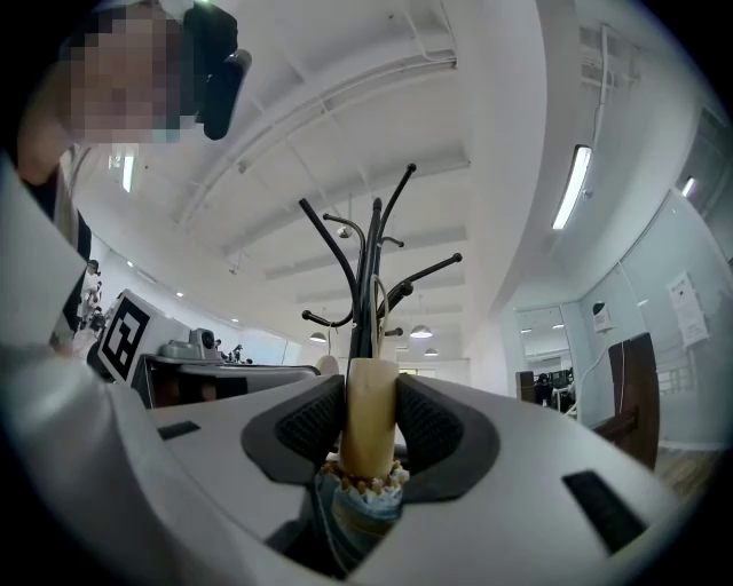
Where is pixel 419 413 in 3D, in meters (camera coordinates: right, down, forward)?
(0.026, 0.066, 0.080)

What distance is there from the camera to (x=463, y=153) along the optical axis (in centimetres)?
171.4

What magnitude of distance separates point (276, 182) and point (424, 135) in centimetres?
222.2

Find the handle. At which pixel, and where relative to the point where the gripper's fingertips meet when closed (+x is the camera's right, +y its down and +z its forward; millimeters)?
[369, 420], offset (6, 27, -15)

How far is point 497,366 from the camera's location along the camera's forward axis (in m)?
2.705

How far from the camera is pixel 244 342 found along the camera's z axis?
17.027 ft

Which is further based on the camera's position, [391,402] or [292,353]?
[292,353]

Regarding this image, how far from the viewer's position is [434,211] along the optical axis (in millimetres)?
2624

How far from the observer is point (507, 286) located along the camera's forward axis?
1613 millimetres

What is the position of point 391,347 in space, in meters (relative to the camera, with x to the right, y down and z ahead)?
(0.781, 2.191, 6.523)

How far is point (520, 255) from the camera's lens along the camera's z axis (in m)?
1.175

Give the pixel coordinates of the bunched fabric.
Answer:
[354, 516]

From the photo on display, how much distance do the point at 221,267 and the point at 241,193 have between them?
2.489 m

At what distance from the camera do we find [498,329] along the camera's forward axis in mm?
2706

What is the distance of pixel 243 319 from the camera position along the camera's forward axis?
4494 millimetres

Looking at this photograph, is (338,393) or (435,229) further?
(435,229)

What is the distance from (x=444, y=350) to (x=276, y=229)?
21.989 ft

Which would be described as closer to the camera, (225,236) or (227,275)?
(225,236)

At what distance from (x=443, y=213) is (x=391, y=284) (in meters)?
2.382
